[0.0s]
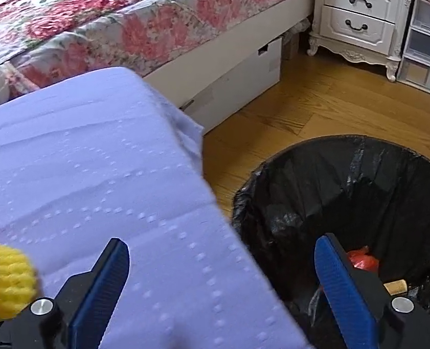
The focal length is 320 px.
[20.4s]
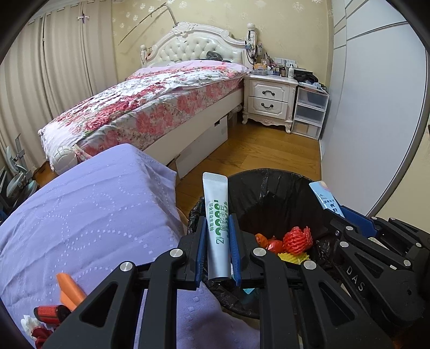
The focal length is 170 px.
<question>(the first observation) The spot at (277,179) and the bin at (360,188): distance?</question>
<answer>10.1 centimetres</answer>
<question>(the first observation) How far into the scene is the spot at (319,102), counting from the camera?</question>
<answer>134.1 centimetres</answer>
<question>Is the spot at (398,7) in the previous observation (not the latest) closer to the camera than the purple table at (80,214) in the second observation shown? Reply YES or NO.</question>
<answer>NO</answer>
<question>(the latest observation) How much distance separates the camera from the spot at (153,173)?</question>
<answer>27.5 centimetres</answer>
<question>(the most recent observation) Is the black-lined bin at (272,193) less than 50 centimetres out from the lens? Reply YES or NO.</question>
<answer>YES</answer>
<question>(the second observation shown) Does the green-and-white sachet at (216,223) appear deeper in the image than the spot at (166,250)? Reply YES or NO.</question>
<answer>NO</answer>
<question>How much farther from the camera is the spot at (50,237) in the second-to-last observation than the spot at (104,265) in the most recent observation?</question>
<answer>5.8 centimetres</answer>
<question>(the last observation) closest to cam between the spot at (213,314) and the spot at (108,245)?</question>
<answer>The spot at (213,314)</answer>
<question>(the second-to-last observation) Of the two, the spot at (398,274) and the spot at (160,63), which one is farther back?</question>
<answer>The spot at (160,63)</answer>
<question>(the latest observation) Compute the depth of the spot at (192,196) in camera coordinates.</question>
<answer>101.2 centimetres</answer>
